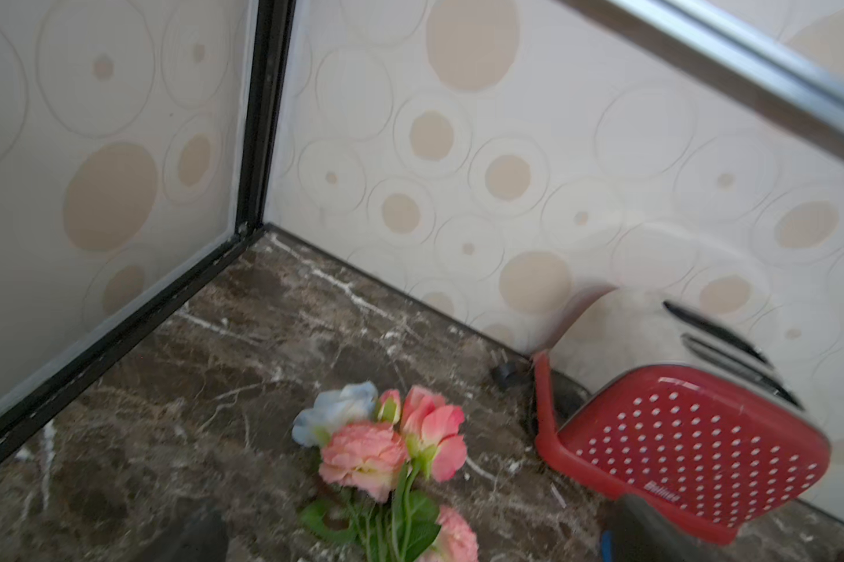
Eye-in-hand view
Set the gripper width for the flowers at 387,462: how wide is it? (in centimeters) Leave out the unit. 6.3
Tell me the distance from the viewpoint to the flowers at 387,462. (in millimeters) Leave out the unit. 321
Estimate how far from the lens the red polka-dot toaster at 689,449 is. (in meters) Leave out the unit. 0.405
